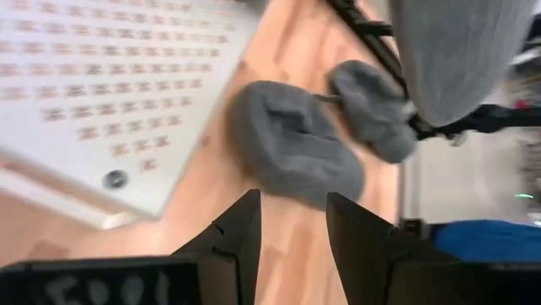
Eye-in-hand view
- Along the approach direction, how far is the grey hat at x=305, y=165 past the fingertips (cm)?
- 25.7 centimetres
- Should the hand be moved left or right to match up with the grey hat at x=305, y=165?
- right
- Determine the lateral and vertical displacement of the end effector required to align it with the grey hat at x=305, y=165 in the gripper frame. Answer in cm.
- right by 3.4 centimetres; down by 8.8 centimetres
